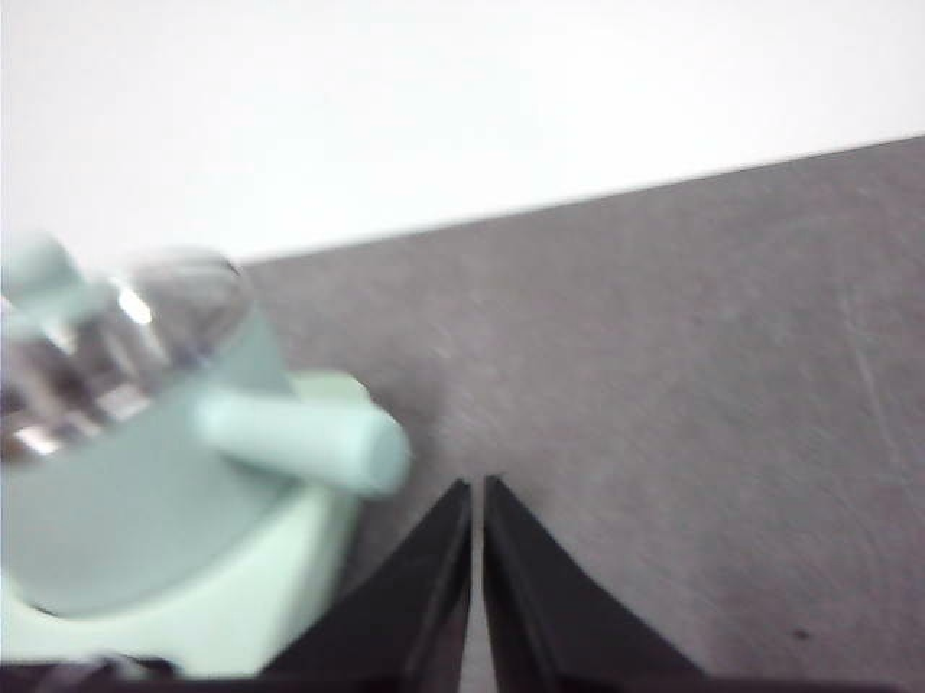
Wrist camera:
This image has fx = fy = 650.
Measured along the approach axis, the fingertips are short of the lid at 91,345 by 16.3 cm.
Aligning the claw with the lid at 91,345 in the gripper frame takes 16.8 cm to the left and 3.2 cm down.
